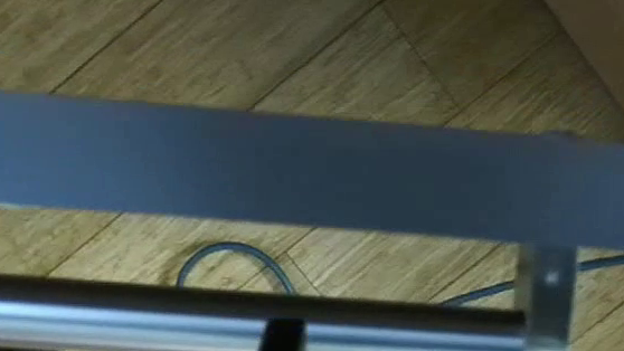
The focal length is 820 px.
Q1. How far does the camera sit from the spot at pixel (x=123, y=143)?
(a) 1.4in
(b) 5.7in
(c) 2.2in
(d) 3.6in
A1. b

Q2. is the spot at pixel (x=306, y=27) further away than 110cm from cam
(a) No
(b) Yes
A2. a

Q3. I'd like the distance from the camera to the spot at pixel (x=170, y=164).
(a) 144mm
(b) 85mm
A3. a

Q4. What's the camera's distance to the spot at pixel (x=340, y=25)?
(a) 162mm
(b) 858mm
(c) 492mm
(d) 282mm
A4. b

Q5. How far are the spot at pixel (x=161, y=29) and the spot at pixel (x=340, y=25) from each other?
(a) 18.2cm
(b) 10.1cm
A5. a

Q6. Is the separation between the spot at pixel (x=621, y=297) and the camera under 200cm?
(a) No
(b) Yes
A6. b

